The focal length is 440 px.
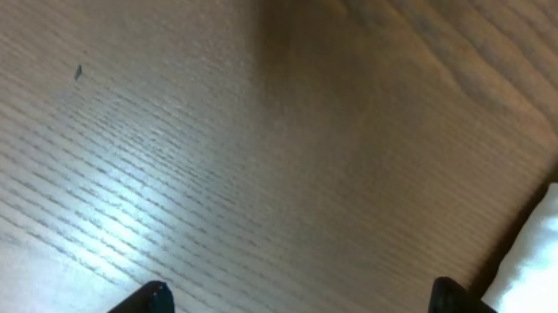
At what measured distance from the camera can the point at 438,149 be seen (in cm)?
23.7

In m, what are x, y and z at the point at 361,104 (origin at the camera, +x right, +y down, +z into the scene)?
(0.043, -0.027, 0.227)

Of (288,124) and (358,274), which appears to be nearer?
(288,124)

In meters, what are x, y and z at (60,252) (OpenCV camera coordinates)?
(-0.111, 0.049, 0.226)

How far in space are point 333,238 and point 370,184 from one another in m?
0.04

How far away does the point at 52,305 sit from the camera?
232mm

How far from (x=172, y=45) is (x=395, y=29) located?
0.365 feet

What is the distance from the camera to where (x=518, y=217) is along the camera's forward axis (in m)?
0.25

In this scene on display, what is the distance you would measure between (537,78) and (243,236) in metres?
0.18

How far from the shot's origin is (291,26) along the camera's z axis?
21.5 centimetres

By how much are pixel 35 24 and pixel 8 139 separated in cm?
5.6

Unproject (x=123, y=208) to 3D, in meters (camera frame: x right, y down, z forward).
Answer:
(-0.078, 0.026, 0.225)

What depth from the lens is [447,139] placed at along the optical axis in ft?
0.78

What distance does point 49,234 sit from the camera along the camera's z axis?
223 mm

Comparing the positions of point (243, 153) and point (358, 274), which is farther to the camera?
point (358, 274)

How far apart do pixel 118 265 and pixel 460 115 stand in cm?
19.8

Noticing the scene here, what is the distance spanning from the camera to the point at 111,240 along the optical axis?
22.8 centimetres

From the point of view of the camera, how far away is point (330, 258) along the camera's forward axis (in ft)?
0.80

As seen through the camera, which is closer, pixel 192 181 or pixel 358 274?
pixel 192 181

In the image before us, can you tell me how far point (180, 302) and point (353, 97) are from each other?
0.471 feet

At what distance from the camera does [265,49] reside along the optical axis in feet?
0.71
